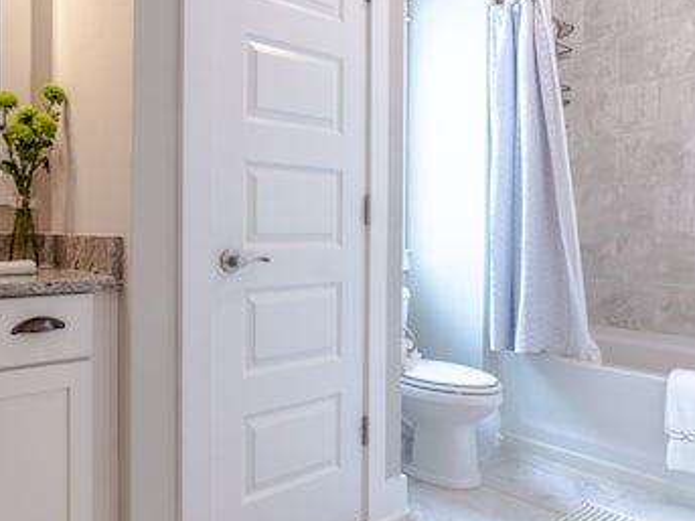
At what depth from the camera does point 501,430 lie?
2833 millimetres

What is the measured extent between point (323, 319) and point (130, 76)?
2.97 feet

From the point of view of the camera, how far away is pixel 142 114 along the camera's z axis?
1.30m

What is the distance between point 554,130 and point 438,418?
1.30 meters

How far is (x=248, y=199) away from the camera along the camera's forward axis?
5.11 ft

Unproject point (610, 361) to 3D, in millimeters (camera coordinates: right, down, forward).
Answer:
(1306, 502, 3158)

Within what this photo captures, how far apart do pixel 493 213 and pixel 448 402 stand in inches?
35.1

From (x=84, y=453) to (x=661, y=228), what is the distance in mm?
2987

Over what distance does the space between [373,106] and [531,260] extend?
3.63 feet

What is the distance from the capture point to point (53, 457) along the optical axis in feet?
4.23

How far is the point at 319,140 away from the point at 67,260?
80 centimetres

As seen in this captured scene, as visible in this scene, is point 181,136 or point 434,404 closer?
point 181,136

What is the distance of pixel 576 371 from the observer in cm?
259

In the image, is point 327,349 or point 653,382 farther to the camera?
point 653,382

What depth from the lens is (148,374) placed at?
1.37m

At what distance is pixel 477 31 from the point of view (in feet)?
9.13

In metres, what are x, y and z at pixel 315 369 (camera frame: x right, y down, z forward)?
(-0.11, 0.33, 1.77)

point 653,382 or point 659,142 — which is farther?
point 659,142

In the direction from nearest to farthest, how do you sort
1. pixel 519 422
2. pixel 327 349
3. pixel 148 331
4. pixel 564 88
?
pixel 148 331 < pixel 327 349 < pixel 519 422 < pixel 564 88

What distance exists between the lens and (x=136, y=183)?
4.29ft

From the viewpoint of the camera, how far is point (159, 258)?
137cm

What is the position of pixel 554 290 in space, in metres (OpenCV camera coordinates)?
(0.87, 0.12, 2.62)

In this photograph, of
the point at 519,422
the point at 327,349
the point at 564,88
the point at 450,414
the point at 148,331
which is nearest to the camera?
the point at 148,331
